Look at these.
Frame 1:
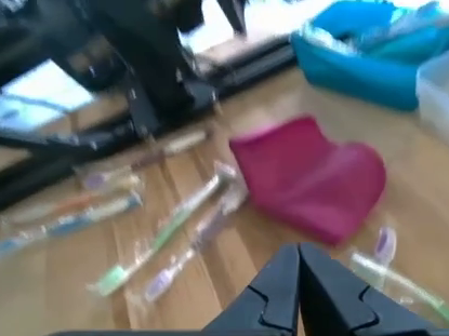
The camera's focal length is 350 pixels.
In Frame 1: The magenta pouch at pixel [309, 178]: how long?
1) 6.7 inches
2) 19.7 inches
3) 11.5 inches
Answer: 1
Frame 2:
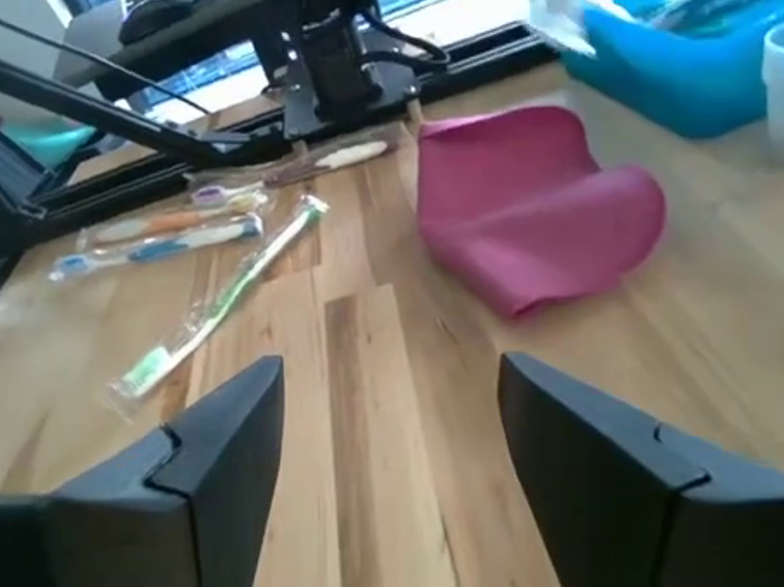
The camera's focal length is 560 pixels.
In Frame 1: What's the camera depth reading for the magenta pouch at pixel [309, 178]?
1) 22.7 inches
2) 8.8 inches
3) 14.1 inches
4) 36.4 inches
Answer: 3
